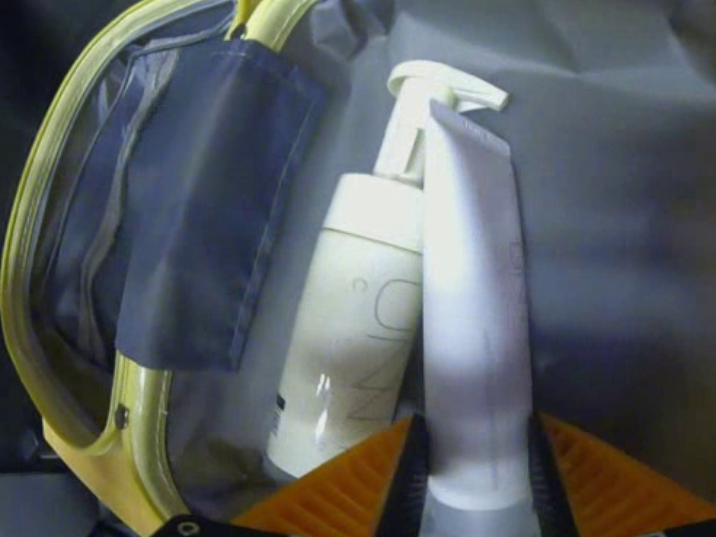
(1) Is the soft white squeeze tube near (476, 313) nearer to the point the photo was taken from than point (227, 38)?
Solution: yep
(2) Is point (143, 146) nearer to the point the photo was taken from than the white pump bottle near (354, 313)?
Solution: nope
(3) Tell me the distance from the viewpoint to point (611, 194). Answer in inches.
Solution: ~6.0 in
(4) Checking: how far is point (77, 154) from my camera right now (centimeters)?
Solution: ~29.8 cm
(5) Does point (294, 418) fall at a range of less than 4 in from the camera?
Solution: nope
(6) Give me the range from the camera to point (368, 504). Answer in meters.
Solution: ~0.101 m
